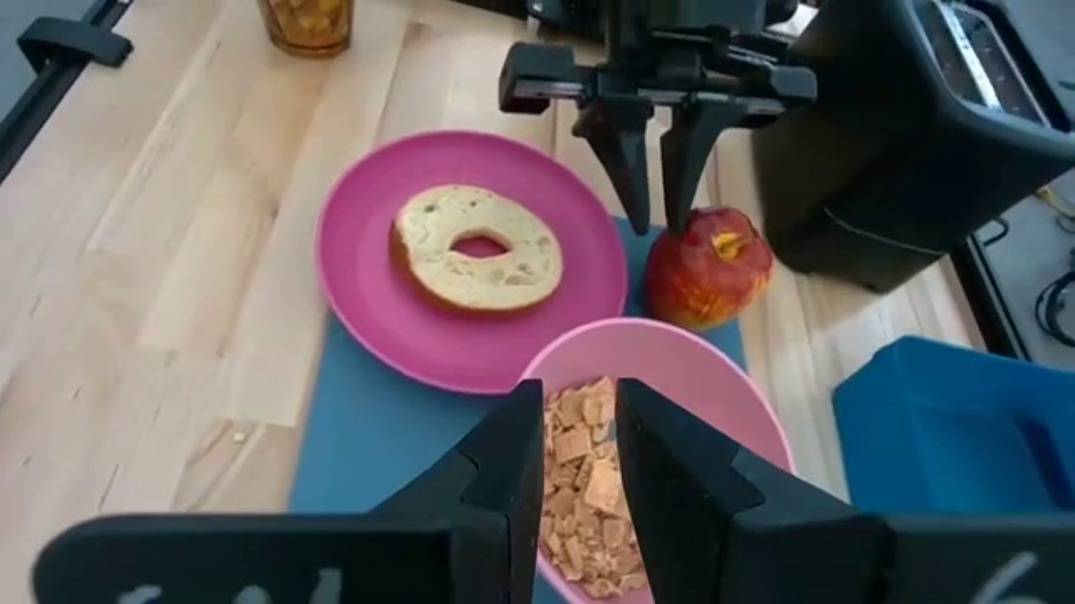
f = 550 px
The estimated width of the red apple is 8.2cm.
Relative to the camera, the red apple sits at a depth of 31.6cm.
